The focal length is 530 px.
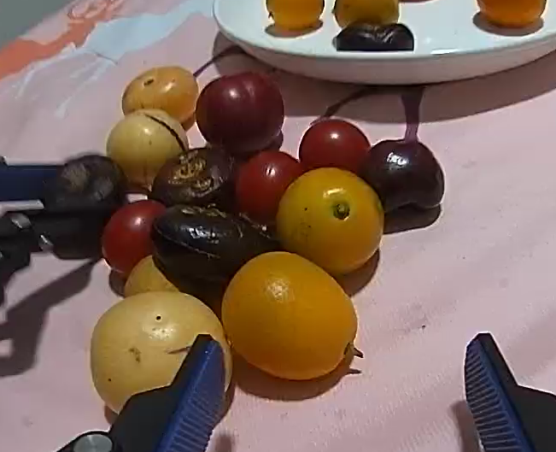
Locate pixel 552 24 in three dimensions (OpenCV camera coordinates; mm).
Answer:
(166, -125, 275)

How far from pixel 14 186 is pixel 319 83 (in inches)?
6.70

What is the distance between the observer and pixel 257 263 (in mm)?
157

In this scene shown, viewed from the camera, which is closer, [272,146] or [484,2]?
[272,146]

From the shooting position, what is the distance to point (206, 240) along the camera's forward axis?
16.8cm

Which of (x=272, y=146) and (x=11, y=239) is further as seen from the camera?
(x=272, y=146)

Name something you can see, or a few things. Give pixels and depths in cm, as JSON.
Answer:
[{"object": "pale yellow fruit", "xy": [146, 339], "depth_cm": 13.9}, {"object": "orange fruit", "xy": [288, 314], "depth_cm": 14.6}]

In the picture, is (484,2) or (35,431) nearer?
(35,431)

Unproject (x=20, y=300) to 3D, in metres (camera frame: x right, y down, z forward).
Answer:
(-0.113, 0.032, 0.209)

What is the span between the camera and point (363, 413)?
0.467 feet

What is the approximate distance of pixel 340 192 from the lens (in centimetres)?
16.9

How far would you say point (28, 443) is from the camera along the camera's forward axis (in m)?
0.15

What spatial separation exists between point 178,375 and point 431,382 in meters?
0.08

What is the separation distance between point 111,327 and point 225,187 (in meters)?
0.09

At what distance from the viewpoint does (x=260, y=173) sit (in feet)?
0.66

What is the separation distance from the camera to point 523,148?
0.699 feet

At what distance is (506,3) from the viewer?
268mm

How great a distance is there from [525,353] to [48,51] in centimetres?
45.4
